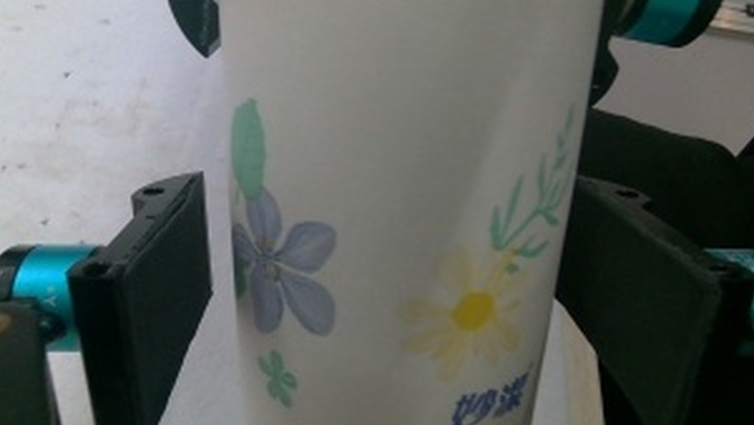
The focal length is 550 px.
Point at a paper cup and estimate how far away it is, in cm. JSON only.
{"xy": [393, 215], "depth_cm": 6.8}
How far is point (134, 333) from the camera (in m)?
0.072
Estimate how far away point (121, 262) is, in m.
0.071
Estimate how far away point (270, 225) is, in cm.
7.6
